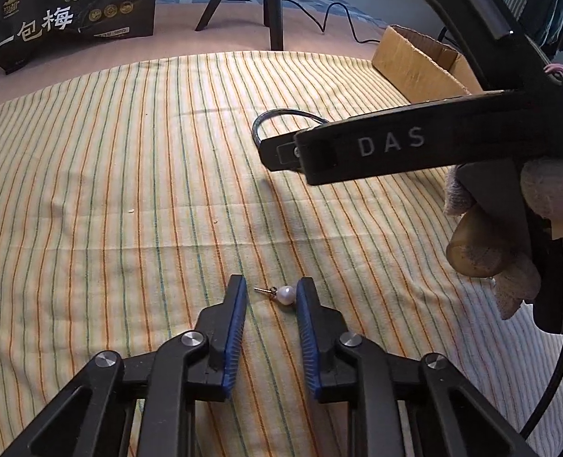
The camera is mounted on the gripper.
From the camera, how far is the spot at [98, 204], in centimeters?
13.0 centimeters
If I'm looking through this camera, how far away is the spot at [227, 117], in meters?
0.189 meters
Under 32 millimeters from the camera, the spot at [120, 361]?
no
